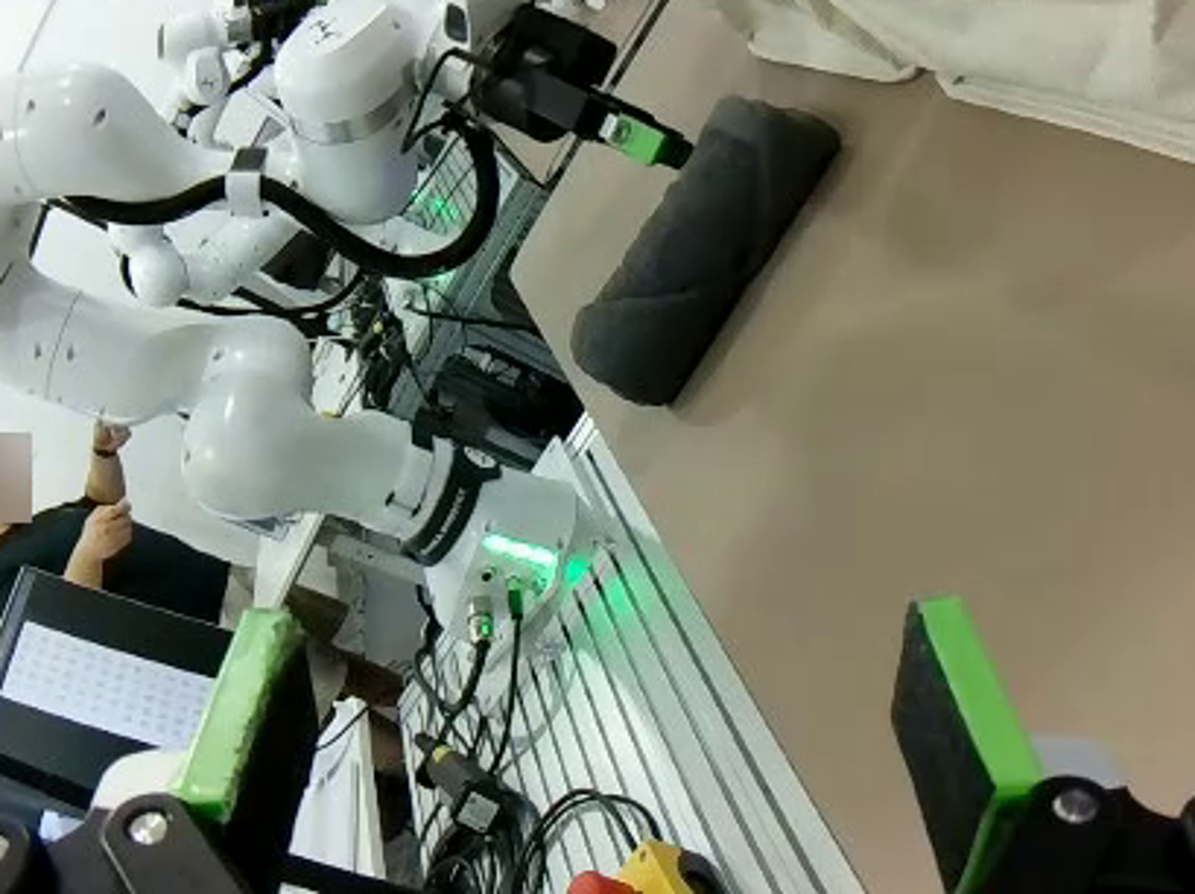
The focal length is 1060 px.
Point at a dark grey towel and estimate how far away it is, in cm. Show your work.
Location: (717, 229)
Opposite edges: (608, 384), (789, 111)
Size in the image = √((789 − 608)² + (384 − 111)²) = 328 px
Actual size ≈ 20.9 cm
Depth = focal length × actual size / size in the image = 1060 × 20.9 / 328 = 67.5 cm
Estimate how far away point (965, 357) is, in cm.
48.0
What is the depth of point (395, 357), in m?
2.257
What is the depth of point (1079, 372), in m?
0.413
